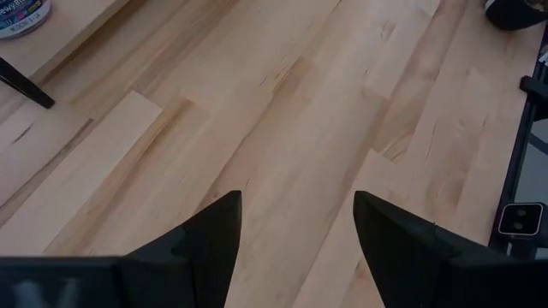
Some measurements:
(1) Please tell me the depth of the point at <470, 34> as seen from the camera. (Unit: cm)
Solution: Around 45.6 cm.
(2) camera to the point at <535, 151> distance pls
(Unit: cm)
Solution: Close to 41.4 cm.
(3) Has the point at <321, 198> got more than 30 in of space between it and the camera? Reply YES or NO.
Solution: NO
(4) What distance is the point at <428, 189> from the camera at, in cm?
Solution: That's 35.9 cm.
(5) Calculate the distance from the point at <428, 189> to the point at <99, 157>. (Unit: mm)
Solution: Around 390 mm.
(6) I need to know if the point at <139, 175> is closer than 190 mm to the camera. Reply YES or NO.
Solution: NO
